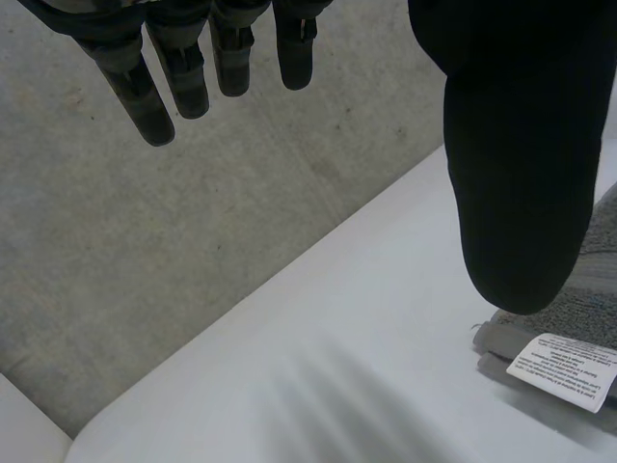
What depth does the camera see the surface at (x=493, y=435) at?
The distance between the lens and the surface at (x=493, y=435) is 207 millimeters.

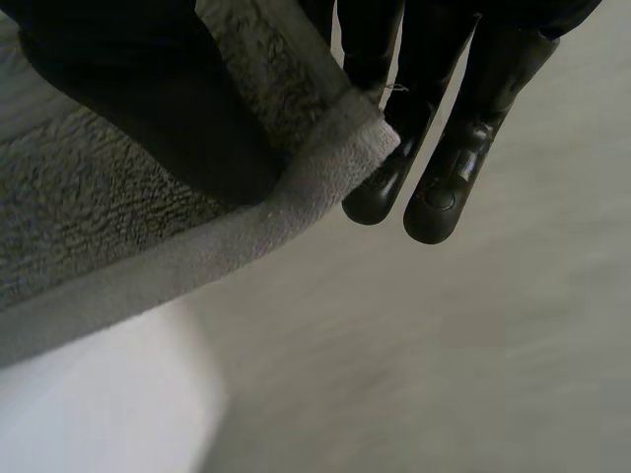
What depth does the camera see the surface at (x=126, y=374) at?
The distance between the lens and the surface at (x=126, y=374) is 490 millimeters.

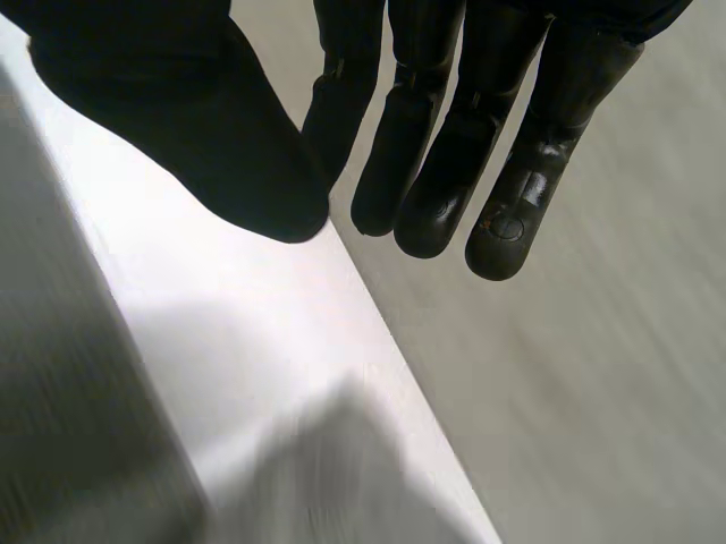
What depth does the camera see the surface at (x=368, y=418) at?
The distance between the lens and the surface at (x=368, y=418) is 468 millimeters.

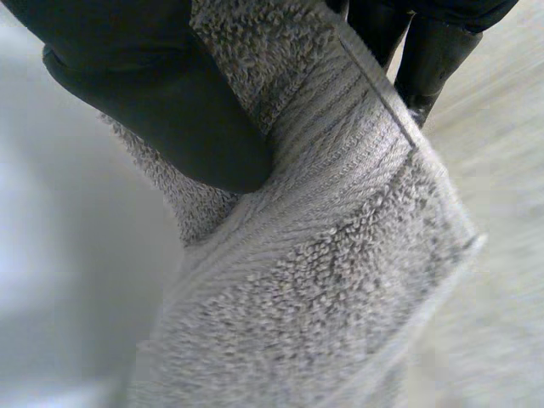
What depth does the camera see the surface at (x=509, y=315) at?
The distance between the lens and the surface at (x=509, y=315) is 467 millimeters.

